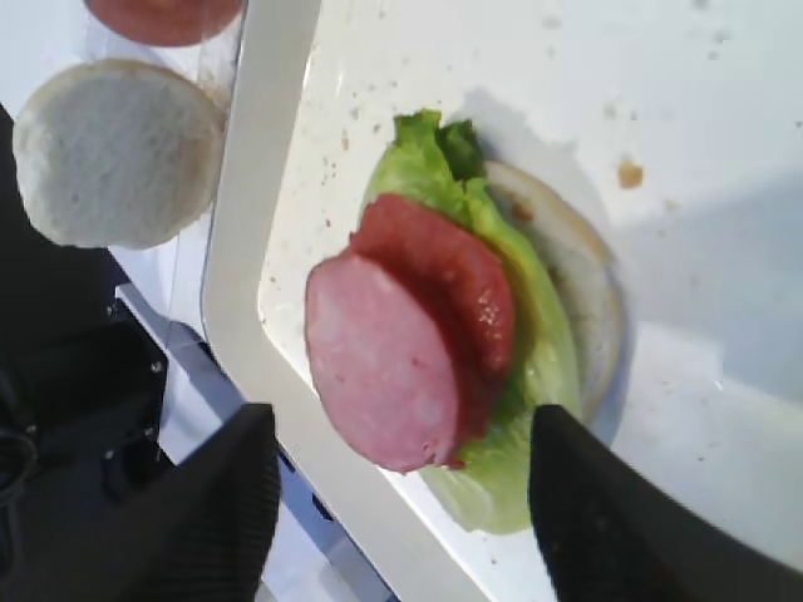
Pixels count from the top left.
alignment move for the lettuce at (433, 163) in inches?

right by 0.3, then up by 1.7

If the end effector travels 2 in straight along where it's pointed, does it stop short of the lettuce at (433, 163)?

Yes.

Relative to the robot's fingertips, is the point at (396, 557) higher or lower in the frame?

Lower.

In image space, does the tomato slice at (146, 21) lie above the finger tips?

Yes.

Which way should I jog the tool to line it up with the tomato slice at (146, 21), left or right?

left

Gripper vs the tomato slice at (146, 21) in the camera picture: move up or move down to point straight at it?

up

